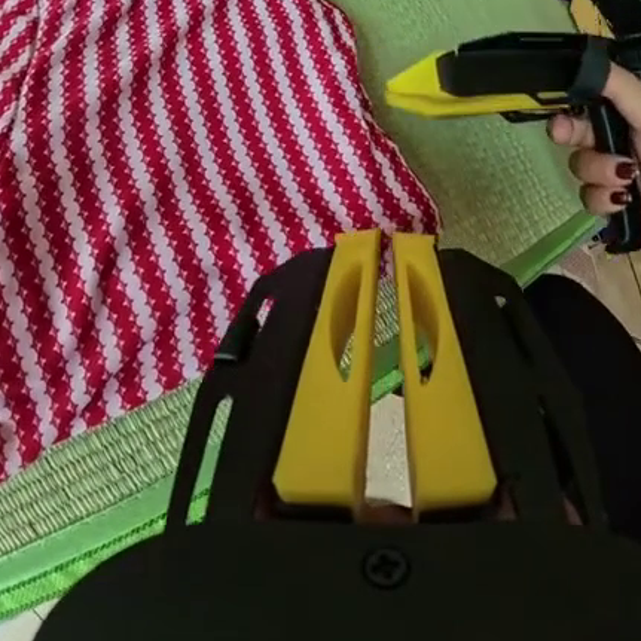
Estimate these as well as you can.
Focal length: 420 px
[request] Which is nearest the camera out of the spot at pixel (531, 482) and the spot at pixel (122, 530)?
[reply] the spot at pixel (531, 482)
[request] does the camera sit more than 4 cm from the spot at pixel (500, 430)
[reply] yep
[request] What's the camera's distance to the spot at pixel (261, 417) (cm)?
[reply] ~7.9 cm
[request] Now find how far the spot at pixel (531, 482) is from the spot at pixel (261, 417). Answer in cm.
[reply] ~5.0 cm
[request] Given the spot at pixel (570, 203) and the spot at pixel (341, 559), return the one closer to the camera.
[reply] the spot at pixel (341, 559)
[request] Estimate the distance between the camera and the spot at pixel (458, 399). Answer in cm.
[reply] ~7.8 cm
